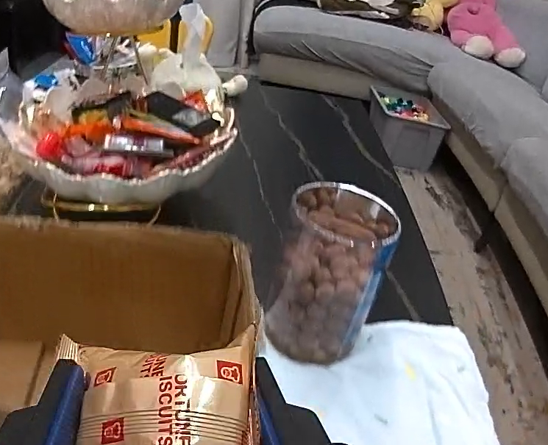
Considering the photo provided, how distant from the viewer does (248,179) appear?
67.3 centimetres

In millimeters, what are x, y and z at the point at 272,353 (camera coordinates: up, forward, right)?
(-122, 416, 1)

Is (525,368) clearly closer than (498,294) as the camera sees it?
Yes

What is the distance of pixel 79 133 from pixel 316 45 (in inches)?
57.73

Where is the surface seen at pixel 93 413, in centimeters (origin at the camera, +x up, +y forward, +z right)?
(-4.9, 10.0, -4.4)

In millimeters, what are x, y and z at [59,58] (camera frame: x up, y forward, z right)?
(997, 2336, -1214)

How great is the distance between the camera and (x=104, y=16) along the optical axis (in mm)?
467

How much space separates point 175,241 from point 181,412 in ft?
0.687

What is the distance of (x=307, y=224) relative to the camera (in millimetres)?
359

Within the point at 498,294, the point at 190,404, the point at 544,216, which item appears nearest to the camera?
the point at 190,404

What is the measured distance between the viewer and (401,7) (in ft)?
6.590

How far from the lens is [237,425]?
99mm

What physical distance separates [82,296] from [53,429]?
0.265m

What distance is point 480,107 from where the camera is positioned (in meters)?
1.351

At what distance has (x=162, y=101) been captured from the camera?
22.80 inches

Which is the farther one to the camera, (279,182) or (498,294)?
(498,294)

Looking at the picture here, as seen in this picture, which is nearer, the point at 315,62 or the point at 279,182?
the point at 279,182

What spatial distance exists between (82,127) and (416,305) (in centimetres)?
44.0

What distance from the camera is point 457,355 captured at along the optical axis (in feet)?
1.491

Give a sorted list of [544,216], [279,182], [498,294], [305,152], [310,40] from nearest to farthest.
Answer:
[279,182] < [305,152] < [544,216] < [498,294] < [310,40]

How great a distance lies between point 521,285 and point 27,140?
136.3 cm

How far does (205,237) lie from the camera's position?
0.304 metres

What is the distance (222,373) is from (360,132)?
0.847m
